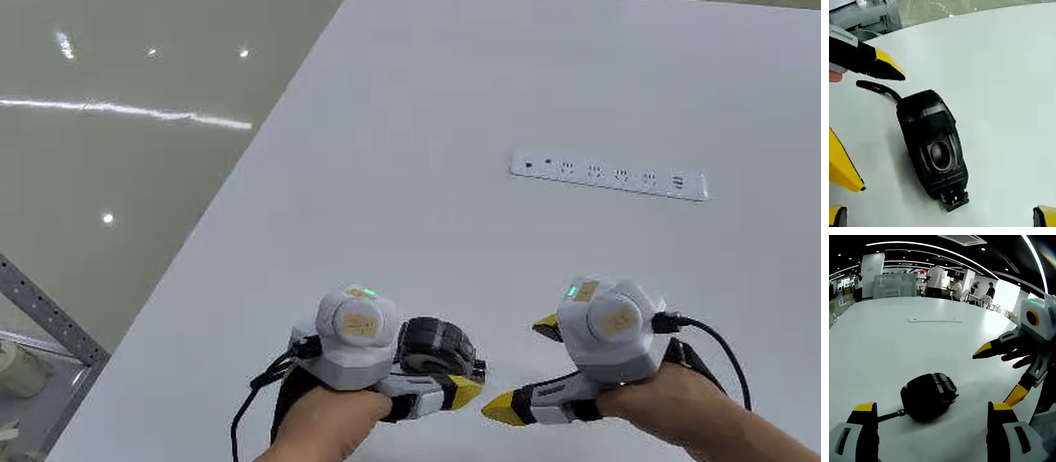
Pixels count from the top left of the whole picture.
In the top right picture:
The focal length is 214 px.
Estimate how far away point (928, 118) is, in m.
0.178
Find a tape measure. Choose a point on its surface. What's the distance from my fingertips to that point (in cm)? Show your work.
Where the fingertips would meet: pixel (940, 207), depth ≈ 12.5 cm
Tape measure: pixel (930, 144), depth ≈ 17.6 cm
Ahead = object depth - fingertip depth = 17.6 - 12.5 = 5.1 cm
Right of the fingertips ≈ -0.6 cm
Down from the fingertips ≈ -3.3 cm
Distance = sqrt(ahead^2 + right^2 + down^2) = sqrt(5.1^2 + (-0.6)^2 + (-3.3)^2) = 6.1 cm
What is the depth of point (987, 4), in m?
2.878
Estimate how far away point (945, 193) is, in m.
0.192
